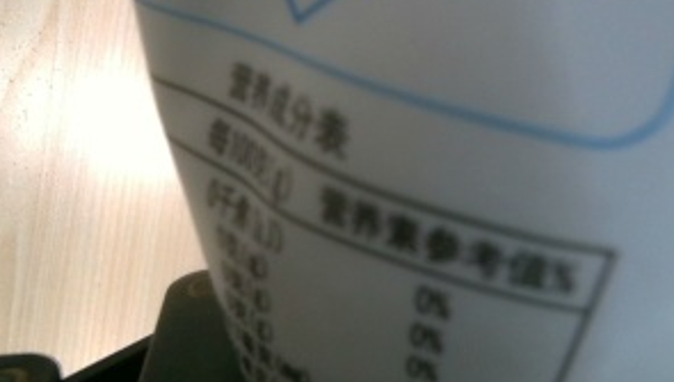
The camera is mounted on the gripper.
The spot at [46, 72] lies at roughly 192 millimeters from the camera.
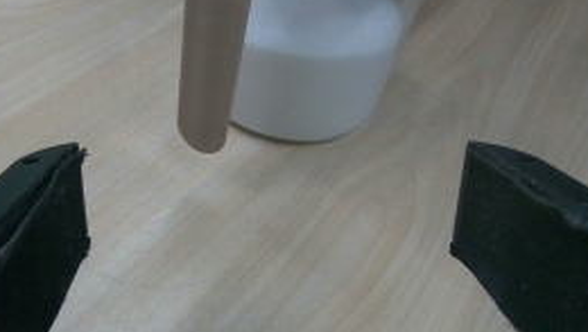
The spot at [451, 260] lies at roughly 175 millimeters from the camera.
